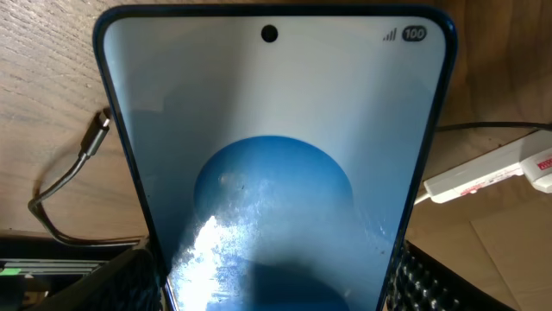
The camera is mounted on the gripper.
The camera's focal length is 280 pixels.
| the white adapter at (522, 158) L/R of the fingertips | Right |
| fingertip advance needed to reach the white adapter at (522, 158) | 8.0 in |
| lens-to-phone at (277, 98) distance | 2.7 in |
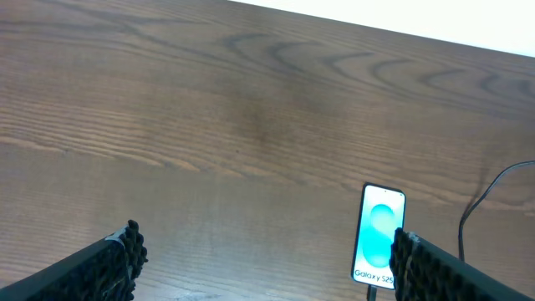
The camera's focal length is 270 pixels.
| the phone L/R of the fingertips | Right |
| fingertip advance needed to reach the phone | 11.3 in |
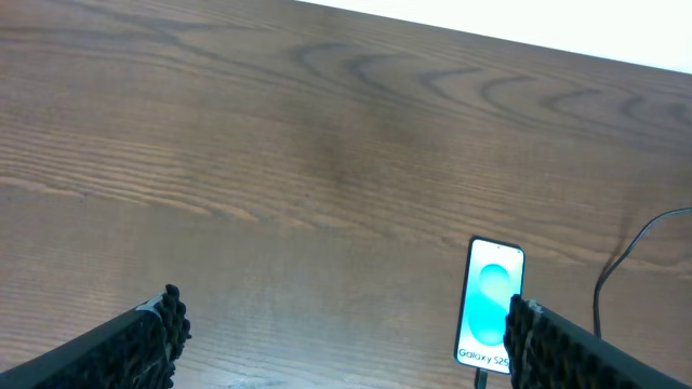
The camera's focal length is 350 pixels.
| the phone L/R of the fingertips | Right |
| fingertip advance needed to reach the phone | 11.3 in |
